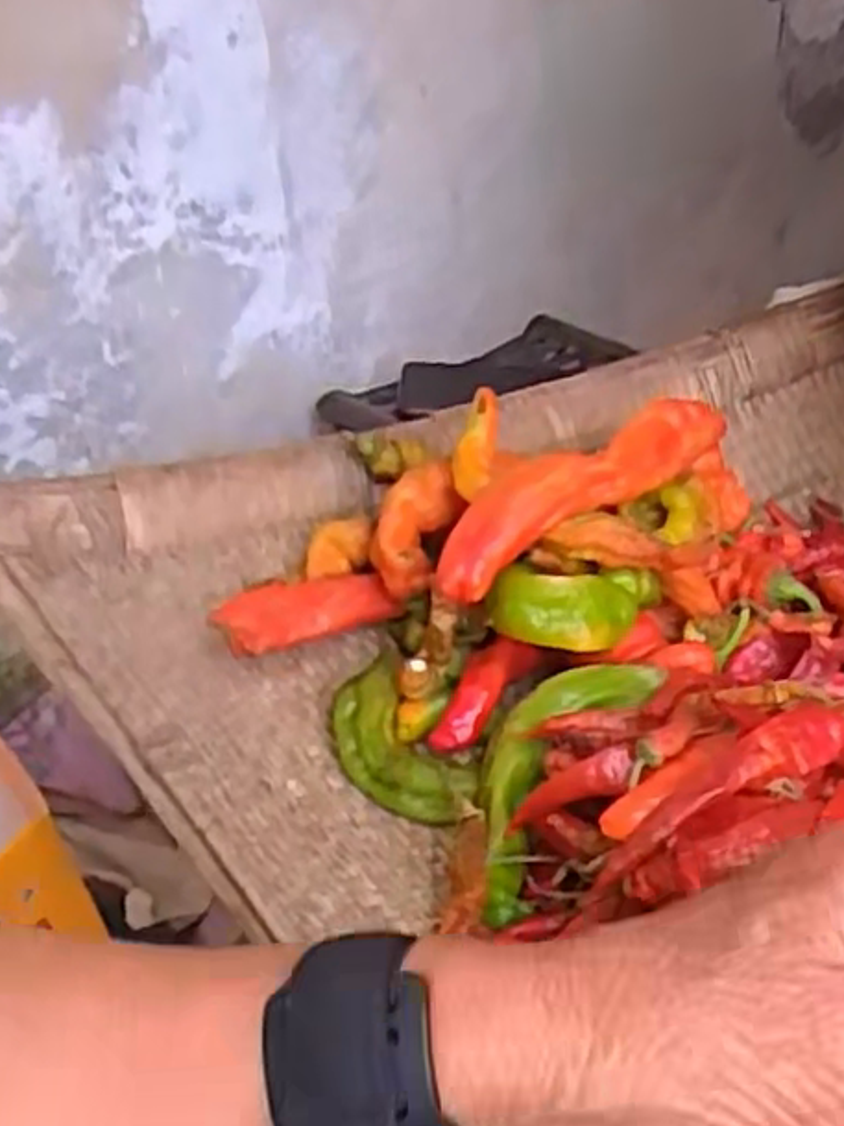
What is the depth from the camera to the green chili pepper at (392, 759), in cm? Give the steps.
Edges: (345, 681), (451, 825)
True span across the view ≈ 7.1 cm
Apparent span = √((451 − 345)² + (825 − 681)²) = 179 px
Focal length ≈ 1170 px
Distance = focal length × true span ÷ apparent span = 1170 × 7.1 ÷ 179 = 46.4 cm
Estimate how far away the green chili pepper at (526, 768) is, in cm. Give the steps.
Edges: (644, 664), (486, 927)
True span across the view ≈ 11.6 cm
Apparent span = √((644 − 486)² + (927 − 664)²) = 307 px
Distance = focal length × true span ÷ apparent span = 1170 × 11.6 ÷ 307 = 44.2 cm
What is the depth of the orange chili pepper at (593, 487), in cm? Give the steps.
Edges: (434, 584), (716, 410)
True span across the view ≈ 13.8 cm
Apparent span = √((716 − 434)² + (584 − 410)²) = 331 px
Distance = focal length × true span ÷ apparent span = 1170 × 13.8 ÷ 331 = 48.8 cm
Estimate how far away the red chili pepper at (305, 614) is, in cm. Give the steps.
Edges: (219, 629), (386, 587)
True span across the view ≈ 7.2 cm
Apparent span = √((386 − 219)² + (629 − 587)²) = 172 px
Distance = focal length × true span ÷ apparent span = 1170 × 7.2 ÷ 172 = 49.0 cm
